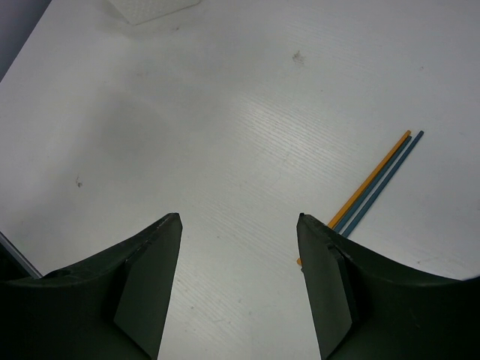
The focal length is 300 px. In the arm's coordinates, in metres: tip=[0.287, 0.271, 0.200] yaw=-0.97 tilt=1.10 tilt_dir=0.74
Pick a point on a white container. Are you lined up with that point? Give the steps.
White container: pixel (137, 11)
Spot straight below the gripper: (288, 235)
Gap right in the image ≈ -0.204 m
Gap up in the image ≈ 0.330 m
Image right, in the arm's axes = (cos(yaw), sin(yaw)) = (cos(-0.97), sin(-0.97)) = (0.565, -0.825)
Image up, in the arm's axes = (-sin(yaw), cos(yaw)) = (0.825, 0.565)
Move = gap right · image right + gap up · image up = -0.204 · (0.565, -0.825) + 0.330 · (0.825, 0.565) = (0.157, 0.355) m
Target = tip + move = (0.287, 0.271) + (0.157, 0.355) = (0.444, 0.626) m
Length of the move = √(0.157² + 0.355²) = 0.388 m
Lined up (within 0.02 m)? 0.388 ≥ 0.02, so no
